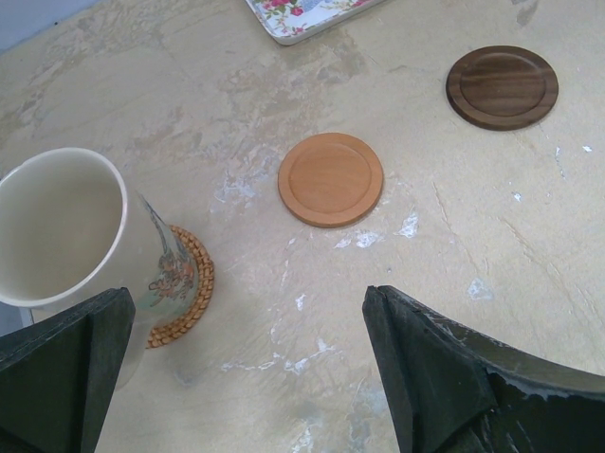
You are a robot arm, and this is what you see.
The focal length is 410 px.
**Question:** If the photo were flipped horizontally, which side would the woven coaster at (206, 276) be on, right or left?
**Answer:** right

**Question:** If the robot turned its wrist camera as little as possible so that the woven coaster at (206, 276) just slipped out of view, would it turn left or right?
**Answer:** right

**Question:** To tow the cream printed cup at (49, 226) closer to the centre of the photo, which side of it should the rope be tied to, right or left?
**Answer:** right

